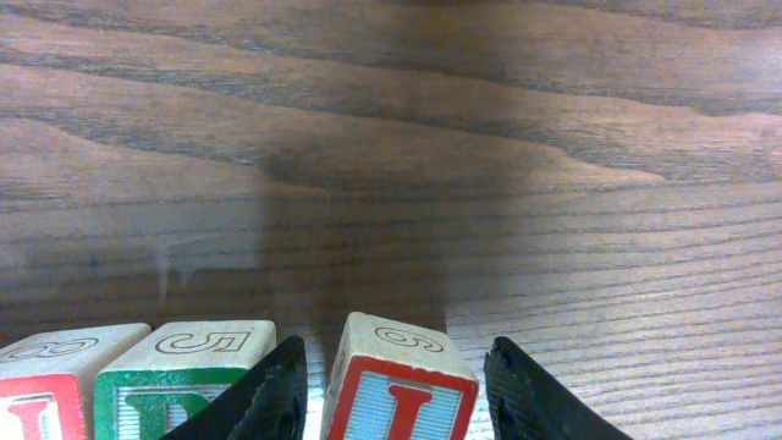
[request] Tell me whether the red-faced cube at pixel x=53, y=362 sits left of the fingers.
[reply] Yes
